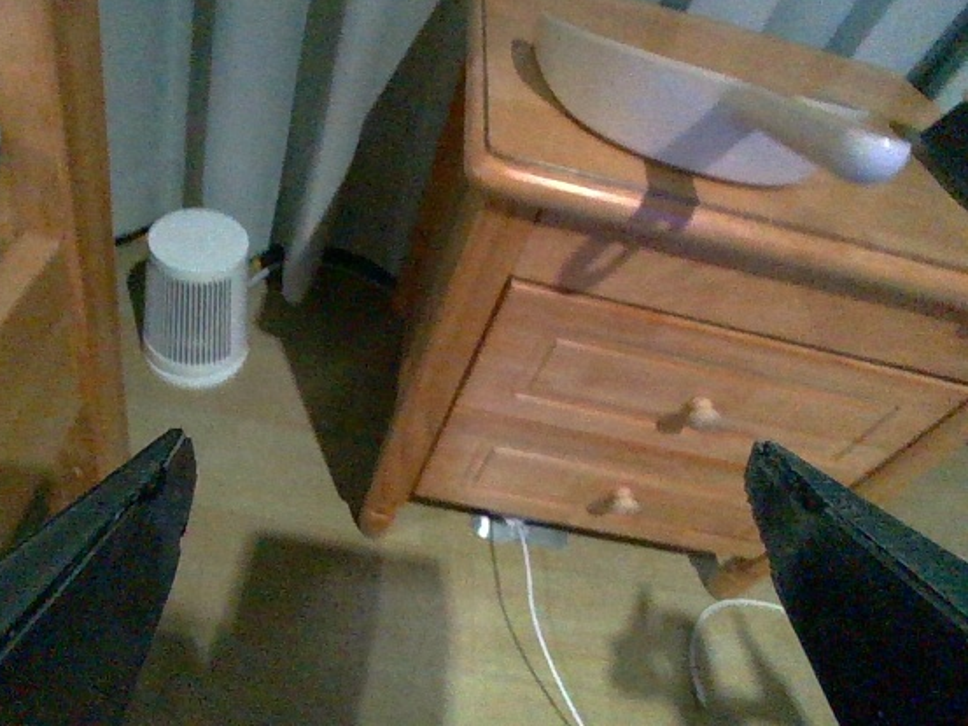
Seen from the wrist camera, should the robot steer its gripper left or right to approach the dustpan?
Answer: right
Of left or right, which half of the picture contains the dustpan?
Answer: right
